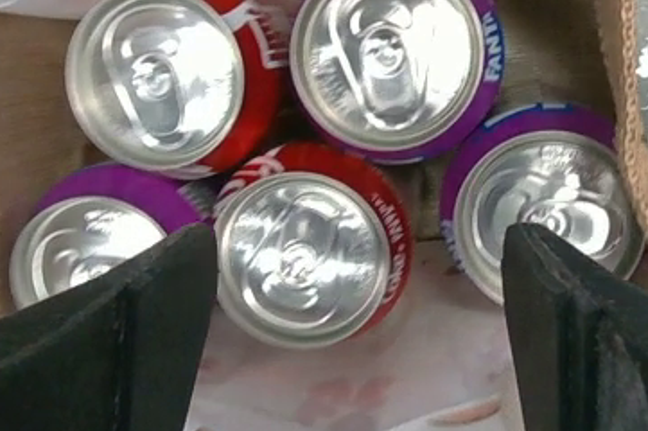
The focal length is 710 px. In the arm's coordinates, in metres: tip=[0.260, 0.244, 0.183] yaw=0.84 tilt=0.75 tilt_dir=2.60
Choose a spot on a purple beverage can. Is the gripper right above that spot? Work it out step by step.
Purple beverage can: pixel (399, 38)
Where the gripper would land: (405, 178)
Offset right in the image ≈ 0.001 m
Offset up in the image ≈ 0.042 m
Image right, in the arm's axes = (cos(yaw), sin(yaw)) = (cos(0.84), sin(0.84)) = (0.667, 0.745)
Image up, in the arm's axes = (-sin(yaw), cos(yaw)) = (-0.745, 0.667)
Move = offset right · image right + offset up · image up = 0.001 · (0.667, 0.745) + 0.042 · (-0.745, 0.667) = (-0.031, 0.029) m
New position = tip + move = (0.260, 0.244) + (-0.031, 0.029) = (0.229, 0.273) m
Distance to move = √((-0.031)² + 0.029²) = 0.042 m
Lined up (within 0.02 m)? 0.042 ≥ 0.02, so no
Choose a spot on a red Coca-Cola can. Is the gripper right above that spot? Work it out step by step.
Red Coca-Cola can: pixel (315, 232)
Where the gripper would land: (405, 178)
Offset right in the image ≈ -0.024 m
Offset up in the image ≈ -0.014 m
Image right, in the arm's axes = (cos(yaw), sin(yaw)) = (cos(0.84), sin(0.84)) = (0.667, 0.745)
Image up, in the arm's axes = (-sin(yaw), cos(yaw)) = (-0.745, 0.667)
Move = offset right · image right + offset up · image up = -0.024 · (0.667, 0.745) + (-0.014) · (-0.745, 0.667) = (-0.006, -0.027) m
New position = tip + move = (0.260, 0.244) + (-0.006, -0.027) = (0.254, 0.217) m
Distance to move = √((-0.006)² + (-0.027)²) = 0.028 m
Lined up (within 0.02 m)? 0.028 ≥ 0.02, so no
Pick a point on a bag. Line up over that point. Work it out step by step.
Bag: pixel (383, 424)
Where the gripper would land: (405, 178)
Offset right in the image ≈ -0.002 m
Offset up in the image ≈ -0.069 m
Image right, in the arm's axes = (cos(yaw), sin(yaw)) = (cos(0.84), sin(0.84)) = (0.667, 0.745)
Image up, in the arm's axes = (-sin(yaw), cos(yaw)) = (-0.745, 0.667)
Move = offset right · image right + offset up · image up = -0.002 · (0.667, 0.745) + (-0.069) · (-0.745, 0.667) = (0.050, -0.048) m
New position = tip + move = (0.260, 0.244) + (0.050, -0.048) = (0.310, 0.196) m
Distance to move = √(0.050² + (-0.048)²) = 0.069 m
Already lined up (within 0.02 m)? 0.069 ≥ 0.02, so no
